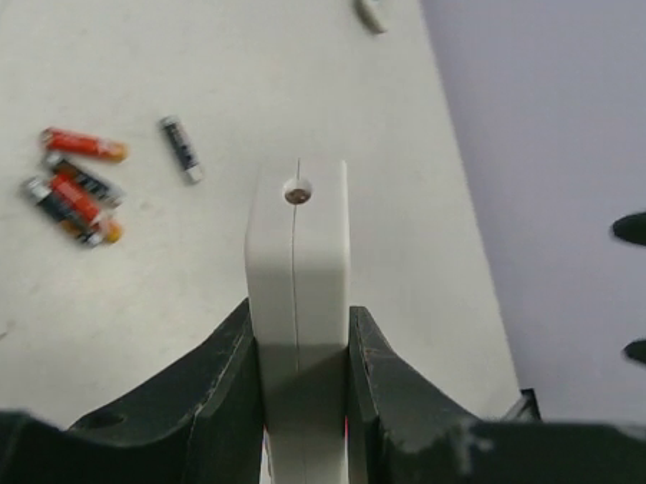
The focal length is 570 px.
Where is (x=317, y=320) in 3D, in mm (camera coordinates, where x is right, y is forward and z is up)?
(-1, 109, -15)

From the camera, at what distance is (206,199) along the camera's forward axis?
36.1cm

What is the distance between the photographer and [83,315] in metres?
0.269

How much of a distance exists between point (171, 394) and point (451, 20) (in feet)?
2.919

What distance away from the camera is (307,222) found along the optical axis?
0.105m

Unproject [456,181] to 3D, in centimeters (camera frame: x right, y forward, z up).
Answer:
(18.6, 78.8, 8.5)

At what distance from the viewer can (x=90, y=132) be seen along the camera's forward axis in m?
0.299

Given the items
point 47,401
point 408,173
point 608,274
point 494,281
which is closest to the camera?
point 47,401

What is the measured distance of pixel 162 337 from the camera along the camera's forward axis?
0.305 meters

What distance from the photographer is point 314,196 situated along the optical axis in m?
0.111

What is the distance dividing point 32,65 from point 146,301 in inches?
5.19

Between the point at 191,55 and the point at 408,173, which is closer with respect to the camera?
the point at 191,55

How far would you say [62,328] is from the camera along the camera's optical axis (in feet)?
0.849

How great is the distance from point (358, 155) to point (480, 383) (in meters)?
0.324

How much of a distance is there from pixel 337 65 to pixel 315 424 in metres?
0.489

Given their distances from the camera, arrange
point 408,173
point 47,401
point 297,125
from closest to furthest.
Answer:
point 47,401 < point 297,125 < point 408,173

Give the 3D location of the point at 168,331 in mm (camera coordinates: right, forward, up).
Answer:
(-85, 309, -49)

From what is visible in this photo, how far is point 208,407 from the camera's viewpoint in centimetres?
8.0

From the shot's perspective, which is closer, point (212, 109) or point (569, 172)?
point (212, 109)

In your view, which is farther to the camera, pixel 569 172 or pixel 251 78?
pixel 569 172

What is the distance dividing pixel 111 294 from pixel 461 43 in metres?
0.734

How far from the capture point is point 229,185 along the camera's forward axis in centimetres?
38.2

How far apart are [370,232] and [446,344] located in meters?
0.174
